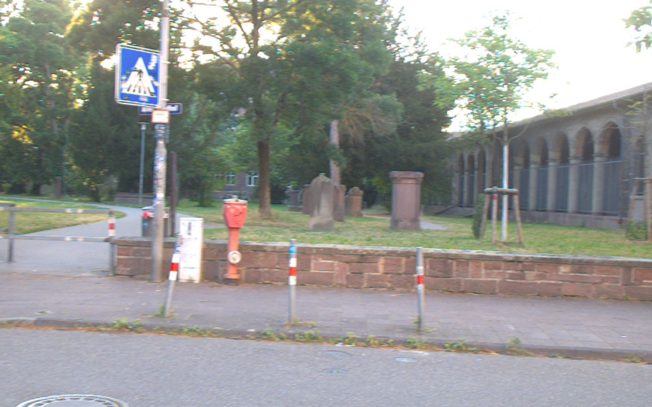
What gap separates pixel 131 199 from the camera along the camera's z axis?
53.5m

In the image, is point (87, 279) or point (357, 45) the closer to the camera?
point (87, 279)

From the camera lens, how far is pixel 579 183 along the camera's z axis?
41792mm

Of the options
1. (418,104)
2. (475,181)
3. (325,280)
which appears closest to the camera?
(325,280)

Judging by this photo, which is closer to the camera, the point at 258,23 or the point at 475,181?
the point at 258,23

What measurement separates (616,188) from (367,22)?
49.1 ft

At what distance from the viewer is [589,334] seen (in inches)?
382

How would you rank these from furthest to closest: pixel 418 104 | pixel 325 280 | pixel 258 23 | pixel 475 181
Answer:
pixel 475 181, pixel 418 104, pixel 258 23, pixel 325 280

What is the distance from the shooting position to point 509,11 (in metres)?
17.5

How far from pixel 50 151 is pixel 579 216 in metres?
50.7

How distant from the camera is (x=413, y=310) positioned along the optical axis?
423 inches

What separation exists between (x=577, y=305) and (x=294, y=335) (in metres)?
4.78

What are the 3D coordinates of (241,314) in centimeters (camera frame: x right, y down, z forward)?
(-105, 132, 983)

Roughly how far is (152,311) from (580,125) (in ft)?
115

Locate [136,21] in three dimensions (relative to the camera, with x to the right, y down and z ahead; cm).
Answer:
(-657, -605, 2719)

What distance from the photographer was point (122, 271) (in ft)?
40.2

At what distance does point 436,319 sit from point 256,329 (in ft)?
8.16

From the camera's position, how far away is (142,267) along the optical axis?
1223 cm

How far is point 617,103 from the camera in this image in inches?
1400

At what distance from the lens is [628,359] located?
8790mm

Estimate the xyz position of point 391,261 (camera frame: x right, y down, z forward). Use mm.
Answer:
(992, 849, 12183)

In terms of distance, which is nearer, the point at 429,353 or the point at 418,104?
the point at 429,353

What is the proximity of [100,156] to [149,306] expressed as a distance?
145ft
